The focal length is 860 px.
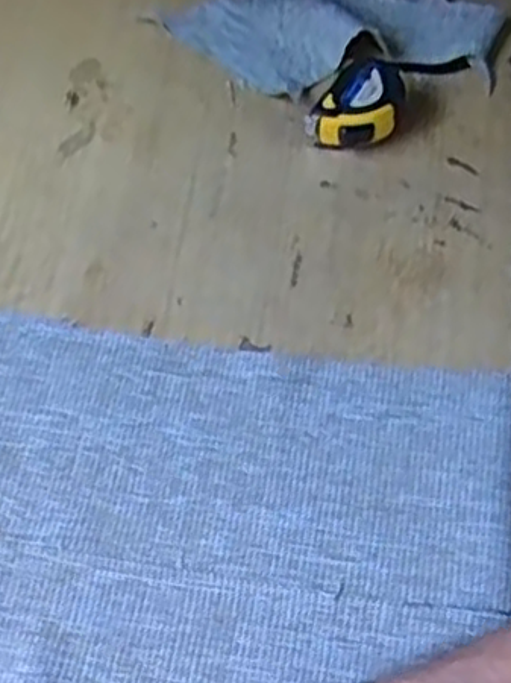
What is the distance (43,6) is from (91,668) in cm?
66.9

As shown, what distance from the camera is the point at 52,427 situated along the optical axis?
68.9 centimetres

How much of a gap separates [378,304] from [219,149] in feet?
0.71

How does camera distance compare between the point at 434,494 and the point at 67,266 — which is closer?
the point at 434,494

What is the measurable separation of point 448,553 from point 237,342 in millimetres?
246

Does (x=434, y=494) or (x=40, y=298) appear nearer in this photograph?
(x=434, y=494)

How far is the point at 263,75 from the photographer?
880 millimetres

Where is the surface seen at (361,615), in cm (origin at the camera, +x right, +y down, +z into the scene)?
(7.8, 19.9, 60.0)

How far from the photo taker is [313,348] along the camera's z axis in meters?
0.73

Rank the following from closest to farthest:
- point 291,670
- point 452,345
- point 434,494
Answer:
point 291,670, point 434,494, point 452,345

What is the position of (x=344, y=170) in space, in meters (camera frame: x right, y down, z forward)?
(0.081, -0.146, 0.819)

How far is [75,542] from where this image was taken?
63.8 centimetres

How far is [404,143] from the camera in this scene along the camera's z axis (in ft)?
2.73

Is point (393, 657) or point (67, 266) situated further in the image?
point (67, 266)

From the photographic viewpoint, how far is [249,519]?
2.111ft

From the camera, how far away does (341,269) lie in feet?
2.52

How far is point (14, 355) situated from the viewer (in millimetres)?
724

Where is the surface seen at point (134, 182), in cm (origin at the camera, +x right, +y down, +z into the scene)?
(-10.8, -13.5, 81.6)

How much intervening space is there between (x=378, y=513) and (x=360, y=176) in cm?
32.3

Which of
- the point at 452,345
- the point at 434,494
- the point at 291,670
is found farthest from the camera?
the point at 452,345

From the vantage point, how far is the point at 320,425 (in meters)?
0.69

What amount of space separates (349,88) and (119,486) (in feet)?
1.36

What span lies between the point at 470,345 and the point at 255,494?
22.0cm
